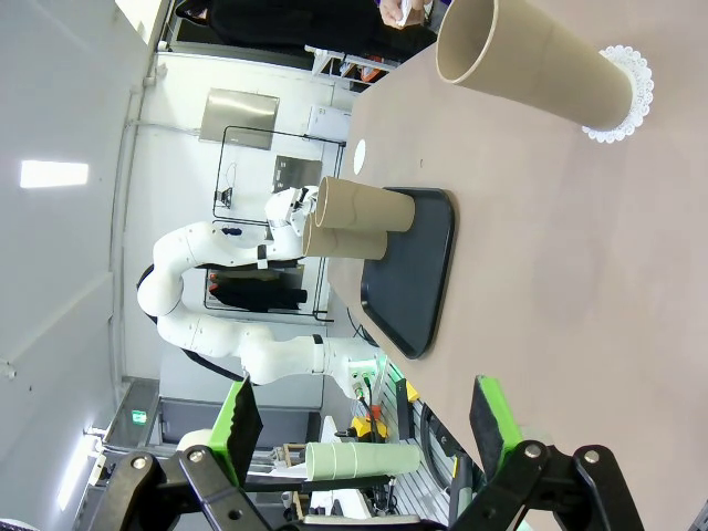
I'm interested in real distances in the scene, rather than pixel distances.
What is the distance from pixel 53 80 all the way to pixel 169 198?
2173mm

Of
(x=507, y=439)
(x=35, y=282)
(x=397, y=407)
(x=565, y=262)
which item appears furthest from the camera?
(x=35, y=282)

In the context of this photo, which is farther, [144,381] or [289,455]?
[144,381]

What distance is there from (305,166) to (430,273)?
12.866ft

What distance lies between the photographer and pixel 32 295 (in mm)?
2090

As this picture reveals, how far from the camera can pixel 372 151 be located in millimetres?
941

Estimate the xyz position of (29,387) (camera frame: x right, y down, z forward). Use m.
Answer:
(-2.272, 0.770, 2.009)

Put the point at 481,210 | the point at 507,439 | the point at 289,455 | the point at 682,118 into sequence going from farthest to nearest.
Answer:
the point at 289,455, the point at 481,210, the point at 682,118, the point at 507,439

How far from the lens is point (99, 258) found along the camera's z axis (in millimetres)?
3343

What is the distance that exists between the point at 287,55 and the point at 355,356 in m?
4.042

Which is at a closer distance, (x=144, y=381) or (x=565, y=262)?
(x=565, y=262)

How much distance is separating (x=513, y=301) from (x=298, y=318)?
4.230 m

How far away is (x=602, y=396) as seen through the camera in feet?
0.922

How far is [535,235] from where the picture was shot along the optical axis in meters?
0.386

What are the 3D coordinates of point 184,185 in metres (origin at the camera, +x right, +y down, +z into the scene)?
(-1.889, -0.973, 3.969)

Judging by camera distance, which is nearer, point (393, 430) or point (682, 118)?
point (682, 118)

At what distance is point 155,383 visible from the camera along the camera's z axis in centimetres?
450.2

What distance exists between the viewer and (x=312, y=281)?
4.499 meters

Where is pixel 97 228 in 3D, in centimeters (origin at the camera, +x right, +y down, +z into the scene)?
(-247.2, -44.7, 321.7)

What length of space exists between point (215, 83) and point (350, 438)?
4089 mm

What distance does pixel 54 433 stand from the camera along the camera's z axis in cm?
236.5

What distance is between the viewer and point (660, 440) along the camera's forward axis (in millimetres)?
216

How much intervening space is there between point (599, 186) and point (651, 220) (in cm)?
6.6
